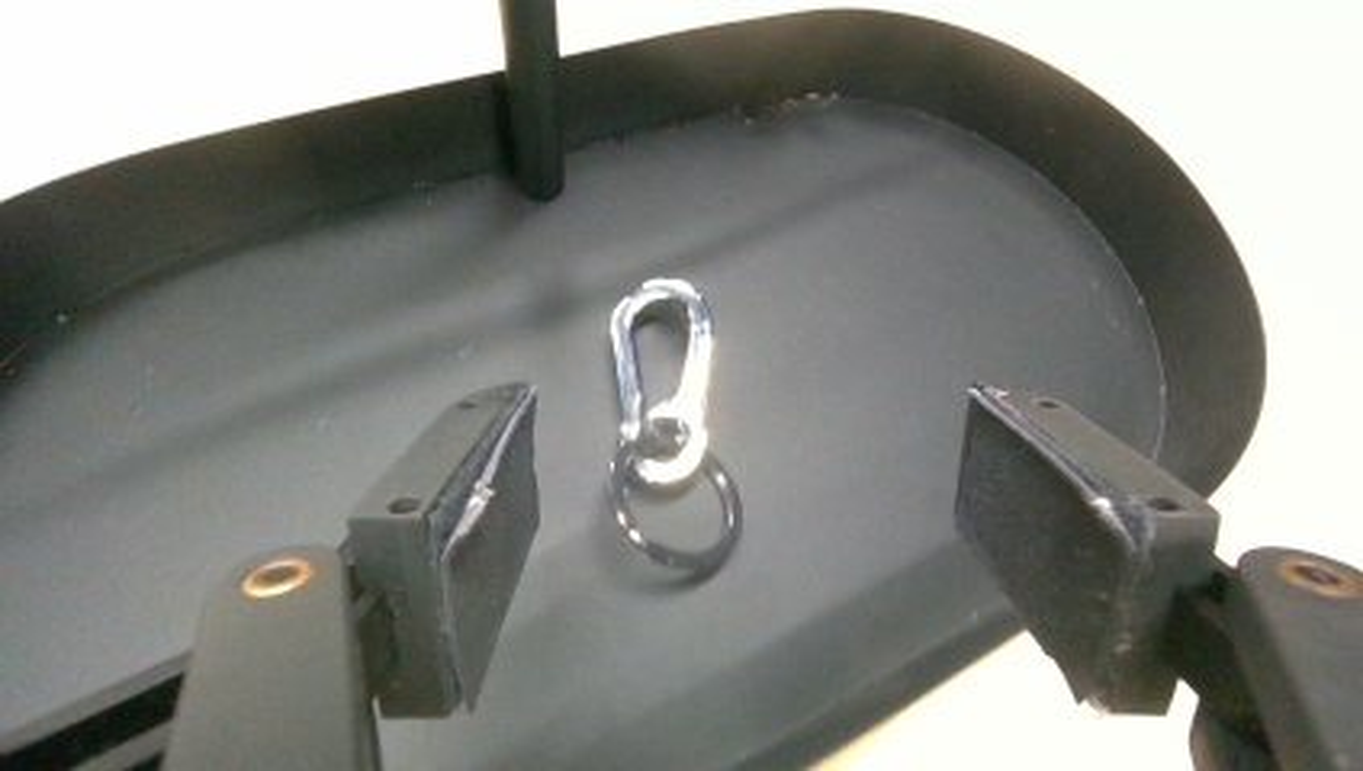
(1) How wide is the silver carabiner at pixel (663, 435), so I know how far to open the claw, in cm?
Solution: 2.0
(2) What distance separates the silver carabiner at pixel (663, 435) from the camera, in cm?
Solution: 15.4
